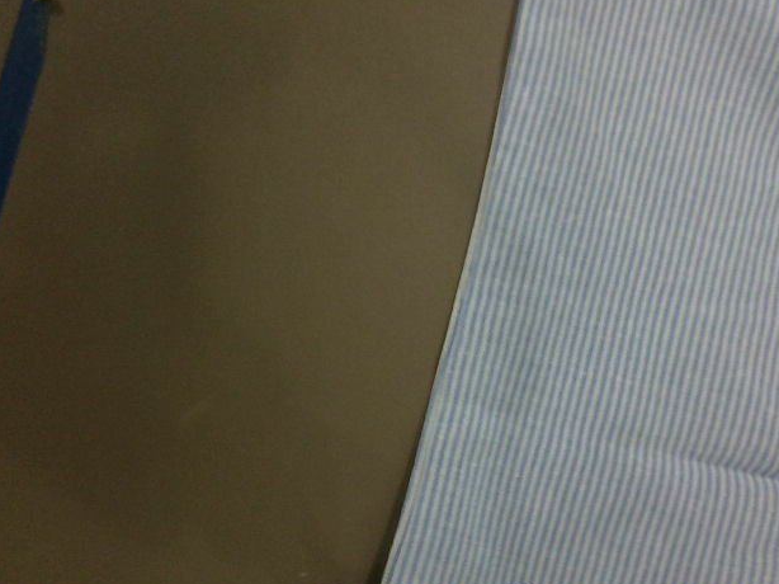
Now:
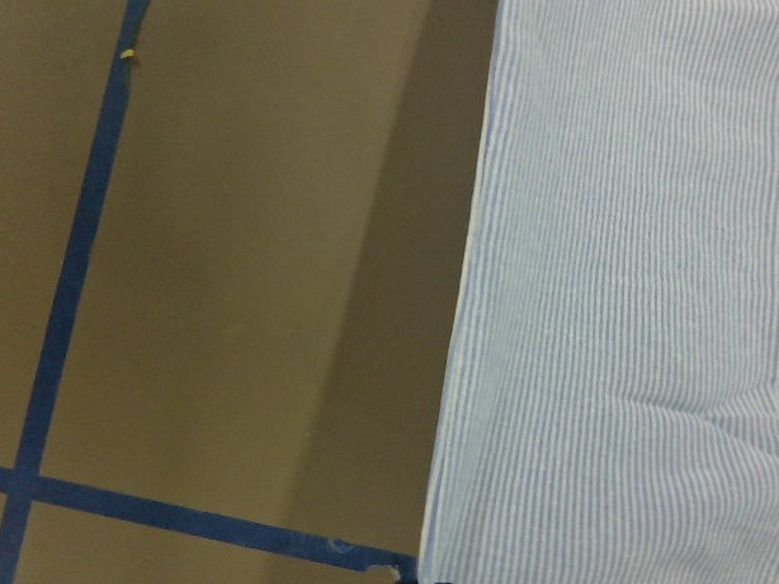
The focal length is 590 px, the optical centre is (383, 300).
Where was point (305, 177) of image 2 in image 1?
[301, 184]
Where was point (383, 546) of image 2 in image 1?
out of view
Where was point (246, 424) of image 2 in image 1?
[206, 554]
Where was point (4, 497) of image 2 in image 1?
out of view
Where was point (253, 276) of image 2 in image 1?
[221, 329]
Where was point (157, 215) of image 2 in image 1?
[81, 236]
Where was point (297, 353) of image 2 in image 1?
[285, 446]
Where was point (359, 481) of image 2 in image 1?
out of view
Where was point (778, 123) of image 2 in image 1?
out of view
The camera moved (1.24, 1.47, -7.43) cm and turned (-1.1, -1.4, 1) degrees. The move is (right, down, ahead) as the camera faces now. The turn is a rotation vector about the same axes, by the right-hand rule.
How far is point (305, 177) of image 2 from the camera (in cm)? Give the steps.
Same point in image 1: (301, 184)
Lens distortion: small
Without the rotation = (301, 184) rotated by (1.1, 1.4, -1) degrees = (313, 174)
Disparity in x = 313 − 305 = 8 px, too small to triangulate
Depth ≈ 23.2 cm
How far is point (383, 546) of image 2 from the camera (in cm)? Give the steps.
Same point in image 1: out of view, so can't triangulate
Depth ≈ 22.3 cm
